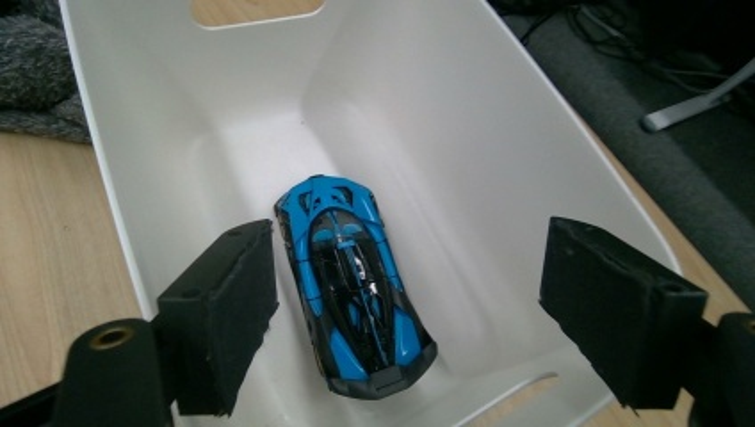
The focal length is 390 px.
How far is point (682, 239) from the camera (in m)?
0.359
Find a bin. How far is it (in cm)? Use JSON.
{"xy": [499, 116], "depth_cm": 22.3}
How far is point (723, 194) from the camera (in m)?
1.404
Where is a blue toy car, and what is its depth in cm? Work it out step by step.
Location: (351, 274)
Endpoints: (304, 181), (392, 393)
Span in the image = sqrt((392 - 304)^2 + (393 - 181)^2) = 230 px
True span ≈ 13.6 cm
Depth = focal length * true span / span in the image = 390 * 13.6 / 230 = 23.1 cm
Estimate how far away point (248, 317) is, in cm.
7.9
